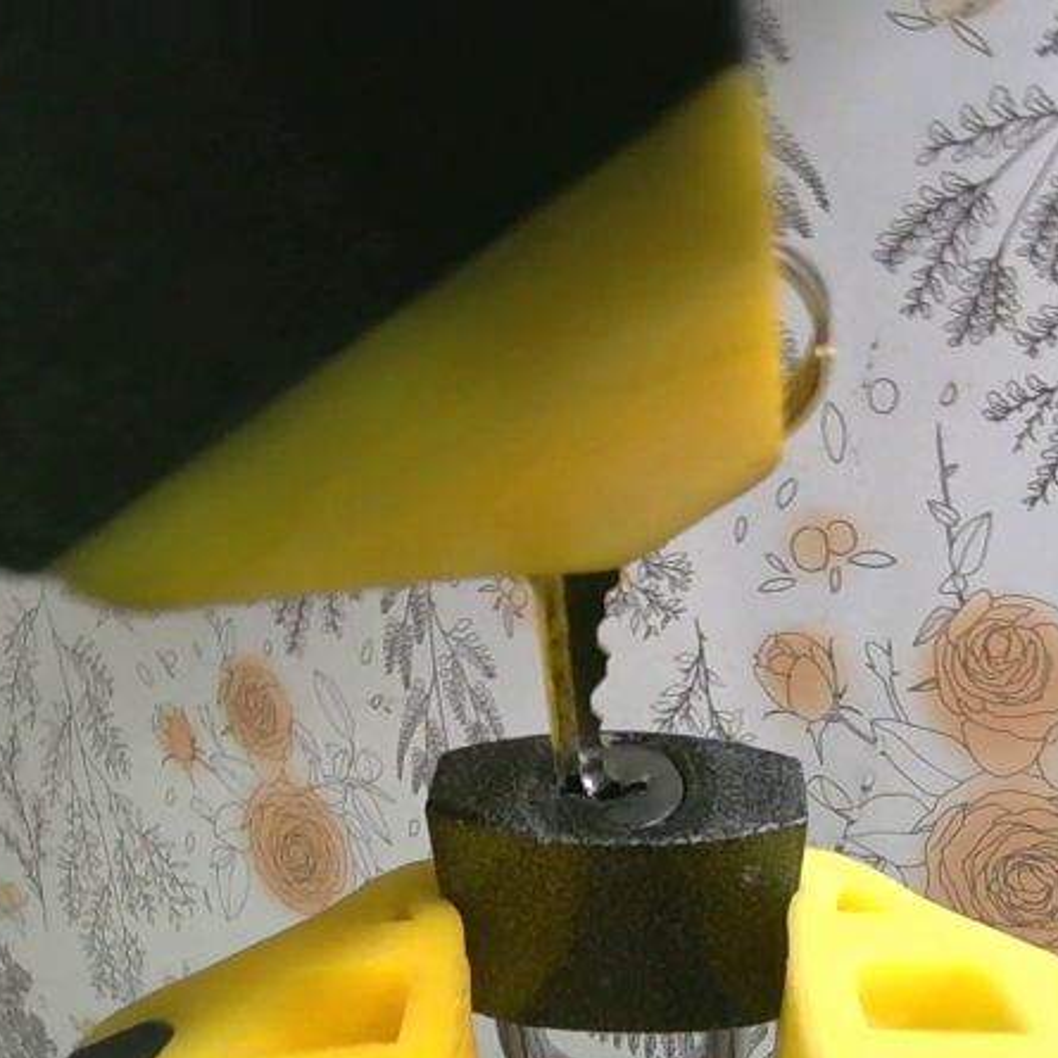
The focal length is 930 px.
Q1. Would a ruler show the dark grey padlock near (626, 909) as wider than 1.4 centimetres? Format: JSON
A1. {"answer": true}

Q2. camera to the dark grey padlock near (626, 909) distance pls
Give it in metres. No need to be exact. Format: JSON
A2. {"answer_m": 0.07}

